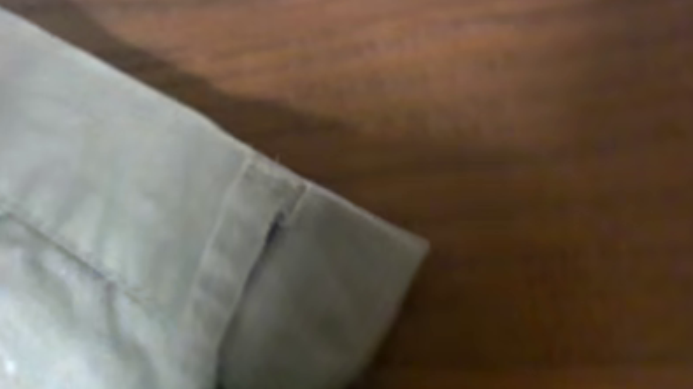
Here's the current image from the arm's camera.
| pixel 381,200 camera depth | 102 millimetres |
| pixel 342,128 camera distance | 106 millimetres |
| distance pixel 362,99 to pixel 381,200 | 19 millimetres |
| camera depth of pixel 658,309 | 91 millimetres |
